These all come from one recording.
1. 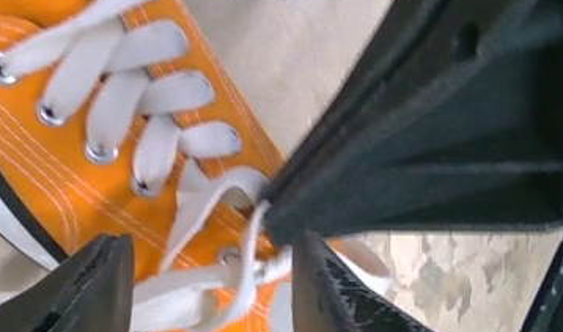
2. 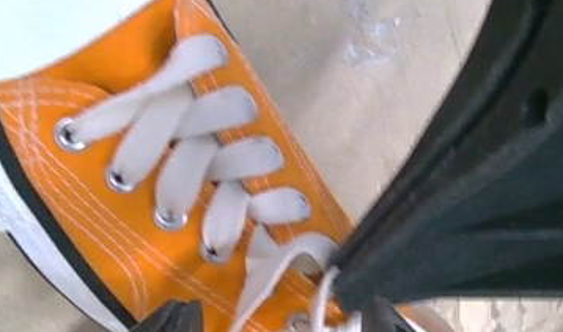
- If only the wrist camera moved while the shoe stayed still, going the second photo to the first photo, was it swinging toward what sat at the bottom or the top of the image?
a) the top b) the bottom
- b
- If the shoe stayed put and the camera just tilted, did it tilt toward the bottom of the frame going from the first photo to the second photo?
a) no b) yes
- a
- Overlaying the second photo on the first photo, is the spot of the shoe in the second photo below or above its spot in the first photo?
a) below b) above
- a
